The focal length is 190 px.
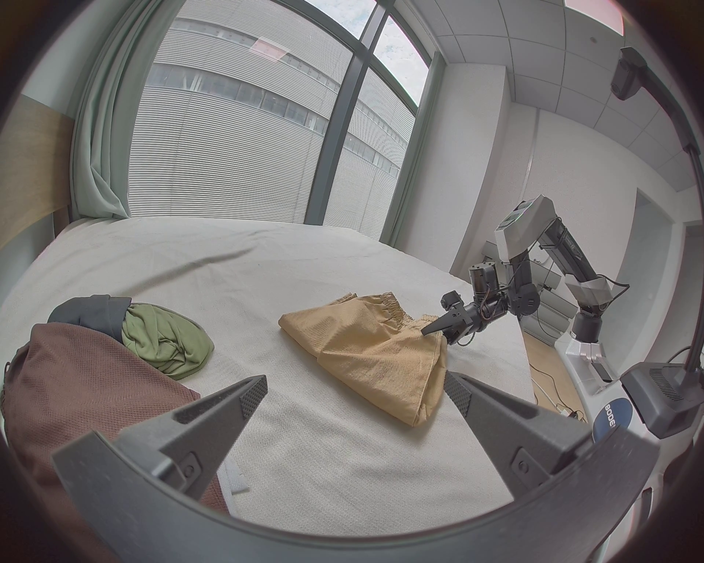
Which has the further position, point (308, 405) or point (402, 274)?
point (402, 274)

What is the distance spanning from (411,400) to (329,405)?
10.0 centimetres

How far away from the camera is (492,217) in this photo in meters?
2.036

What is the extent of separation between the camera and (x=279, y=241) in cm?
75.6

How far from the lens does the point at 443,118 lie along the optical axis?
1.578 meters

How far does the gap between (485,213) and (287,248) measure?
2.526 m

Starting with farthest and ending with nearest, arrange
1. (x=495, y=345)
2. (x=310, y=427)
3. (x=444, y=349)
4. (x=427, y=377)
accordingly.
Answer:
(x=495, y=345) > (x=444, y=349) > (x=427, y=377) > (x=310, y=427)

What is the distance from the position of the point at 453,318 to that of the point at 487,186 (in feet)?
7.542

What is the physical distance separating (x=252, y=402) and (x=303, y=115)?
1601mm

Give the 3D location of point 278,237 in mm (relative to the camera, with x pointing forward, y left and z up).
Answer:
(820, 335, 204)

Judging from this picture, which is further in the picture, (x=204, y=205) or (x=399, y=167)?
(x=399, y=167)

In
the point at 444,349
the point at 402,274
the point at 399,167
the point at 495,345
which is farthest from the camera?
the point at 399,167

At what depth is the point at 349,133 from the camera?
131.8 centimetres

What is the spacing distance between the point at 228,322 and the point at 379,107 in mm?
2076

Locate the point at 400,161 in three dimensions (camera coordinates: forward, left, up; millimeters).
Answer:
(1896, -552, 1365)

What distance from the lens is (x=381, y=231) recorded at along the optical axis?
211.7 cm

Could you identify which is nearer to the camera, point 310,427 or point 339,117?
point 310,427

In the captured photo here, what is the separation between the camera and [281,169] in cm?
114.5

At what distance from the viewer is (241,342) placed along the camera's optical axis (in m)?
0.252

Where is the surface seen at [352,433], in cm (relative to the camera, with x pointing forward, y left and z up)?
(18.3, -0.1, -17.4)

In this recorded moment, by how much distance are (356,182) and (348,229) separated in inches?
17.71

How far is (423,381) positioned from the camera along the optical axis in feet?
0.735

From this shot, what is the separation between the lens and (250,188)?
104.4 cm
